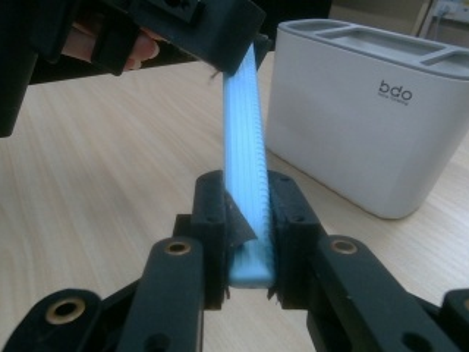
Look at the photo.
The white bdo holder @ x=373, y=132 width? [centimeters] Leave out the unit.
14.1
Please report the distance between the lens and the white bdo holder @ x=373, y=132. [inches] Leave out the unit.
8.5
